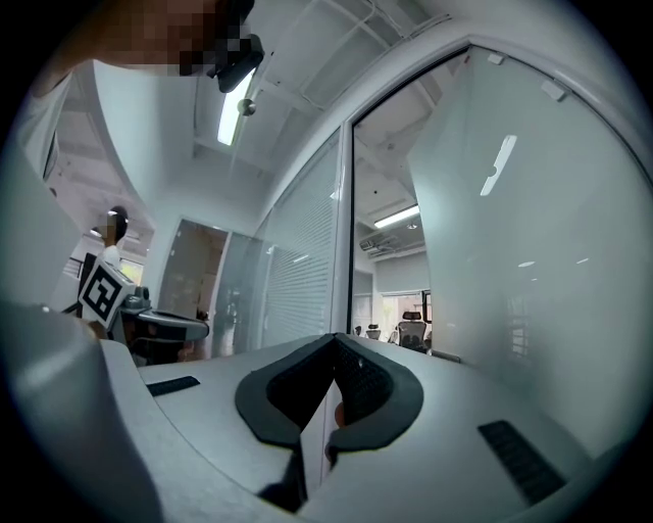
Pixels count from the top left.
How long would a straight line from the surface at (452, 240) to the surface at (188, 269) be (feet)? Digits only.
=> 9.9
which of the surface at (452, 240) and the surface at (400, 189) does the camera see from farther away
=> surface at (400, 189)
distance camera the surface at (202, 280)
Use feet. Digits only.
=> 6.5
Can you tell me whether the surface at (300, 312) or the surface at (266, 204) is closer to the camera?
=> surface at (300, 312)
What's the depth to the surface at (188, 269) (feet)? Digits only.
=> 6.2
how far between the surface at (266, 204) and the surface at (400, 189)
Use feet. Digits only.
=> 8.2
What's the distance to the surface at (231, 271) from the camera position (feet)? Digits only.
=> 7.3
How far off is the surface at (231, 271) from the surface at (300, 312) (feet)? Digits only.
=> 7.1
